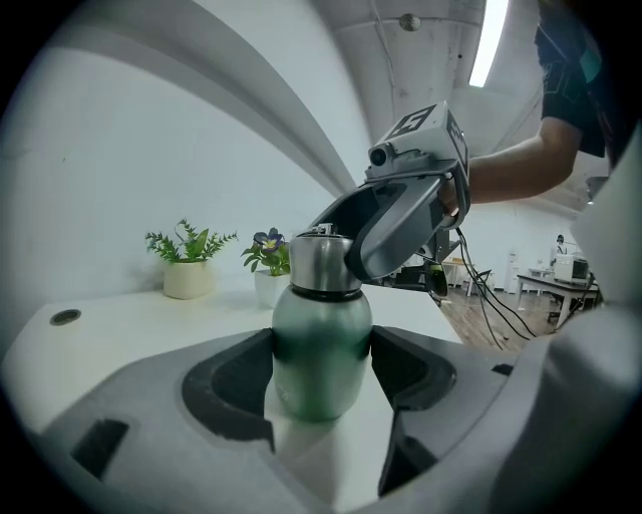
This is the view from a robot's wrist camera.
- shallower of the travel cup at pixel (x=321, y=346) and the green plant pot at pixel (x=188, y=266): the travel cup
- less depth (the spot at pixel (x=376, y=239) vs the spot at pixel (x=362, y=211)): the spot at pixel (x=376, y=239)
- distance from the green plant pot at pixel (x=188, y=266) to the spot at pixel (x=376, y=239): 369 mm
